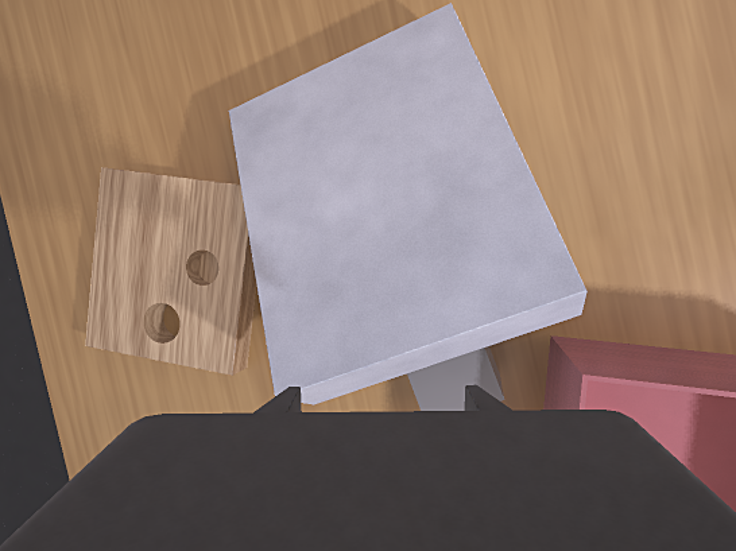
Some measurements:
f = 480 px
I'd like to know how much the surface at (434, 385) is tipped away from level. 0 degrees
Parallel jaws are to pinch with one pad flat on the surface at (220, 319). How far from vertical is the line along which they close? 0 degrees
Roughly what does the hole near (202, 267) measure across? 2.4 centimeters
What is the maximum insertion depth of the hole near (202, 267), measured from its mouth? 1.4 centimeters
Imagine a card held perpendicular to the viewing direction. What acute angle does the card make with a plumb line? 77 degrees
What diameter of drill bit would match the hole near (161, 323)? 2.8 centimeters
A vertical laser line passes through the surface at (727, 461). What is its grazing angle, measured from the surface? 90 degrees
